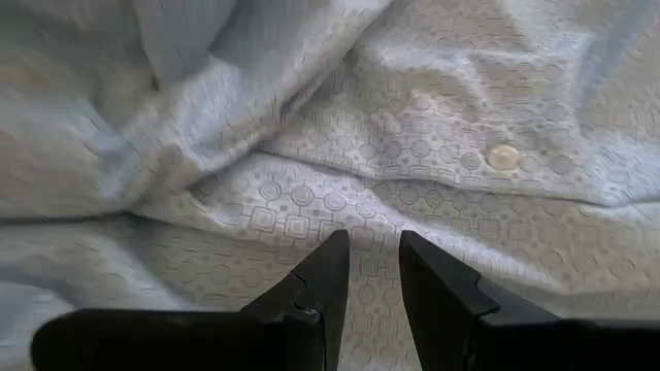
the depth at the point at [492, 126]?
5.3 inches
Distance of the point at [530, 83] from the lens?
5.5 inches
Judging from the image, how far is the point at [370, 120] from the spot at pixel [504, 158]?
2.2 inches
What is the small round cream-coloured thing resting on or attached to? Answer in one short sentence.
It is on the pale, shiny fabric with a pattern of circles and squares.
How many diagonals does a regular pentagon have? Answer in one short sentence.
A regular pentagon has five diagonals.
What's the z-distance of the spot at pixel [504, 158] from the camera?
5.2 inches
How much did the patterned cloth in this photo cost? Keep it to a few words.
Can't tell from the photo.
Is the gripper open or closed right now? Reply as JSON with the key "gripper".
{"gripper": "open"}
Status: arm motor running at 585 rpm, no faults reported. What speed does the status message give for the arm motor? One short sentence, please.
The arm motor is running at 585 rpm.
